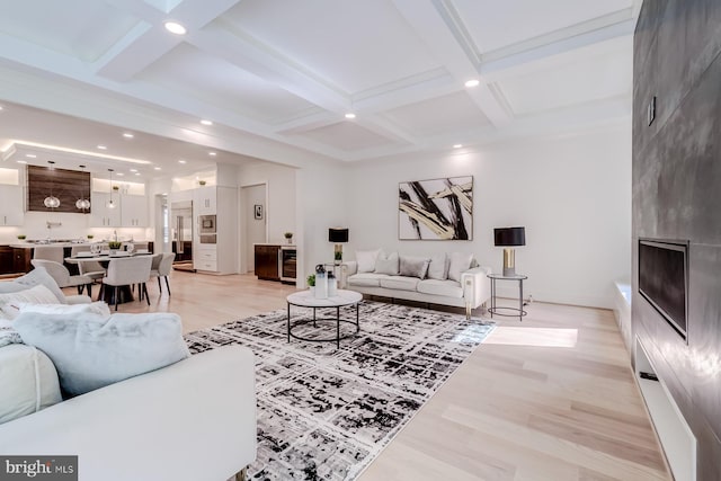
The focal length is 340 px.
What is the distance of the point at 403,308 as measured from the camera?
4965 millimetres

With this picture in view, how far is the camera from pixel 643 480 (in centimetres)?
158

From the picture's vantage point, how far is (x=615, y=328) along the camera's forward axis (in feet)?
12.9

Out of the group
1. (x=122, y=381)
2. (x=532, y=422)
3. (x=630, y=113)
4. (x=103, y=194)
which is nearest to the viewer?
(x=122, y=381)

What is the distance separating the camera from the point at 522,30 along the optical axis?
292 centimetres

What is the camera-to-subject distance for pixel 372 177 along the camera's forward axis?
23.6 feet

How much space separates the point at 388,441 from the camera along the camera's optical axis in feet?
6.16

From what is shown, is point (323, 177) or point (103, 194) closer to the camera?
point (323, 177)

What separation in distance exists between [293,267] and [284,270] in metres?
0.28

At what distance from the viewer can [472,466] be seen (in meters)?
1.68

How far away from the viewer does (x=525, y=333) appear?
12.4 ft

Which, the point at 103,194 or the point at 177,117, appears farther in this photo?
the point at 103,194

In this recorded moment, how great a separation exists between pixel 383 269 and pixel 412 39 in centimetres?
331

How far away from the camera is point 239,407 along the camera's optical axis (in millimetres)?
1420

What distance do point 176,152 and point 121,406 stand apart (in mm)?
7125

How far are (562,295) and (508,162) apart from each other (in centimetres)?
227

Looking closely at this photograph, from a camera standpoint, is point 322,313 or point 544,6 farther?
point 322,313

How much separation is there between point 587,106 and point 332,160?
4.40 m

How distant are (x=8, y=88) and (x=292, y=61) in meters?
2.72

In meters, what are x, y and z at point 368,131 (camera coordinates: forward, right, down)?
(5.56, 0.14, -1.80)

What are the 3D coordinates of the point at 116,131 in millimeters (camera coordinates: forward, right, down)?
(5316, -3839, -1720)

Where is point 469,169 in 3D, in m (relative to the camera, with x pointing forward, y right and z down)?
(5.97, 1.92, -1.25)

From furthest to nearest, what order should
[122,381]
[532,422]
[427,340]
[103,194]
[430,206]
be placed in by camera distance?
[103,194], [430,206], [427,340], [532,422], [122,381]
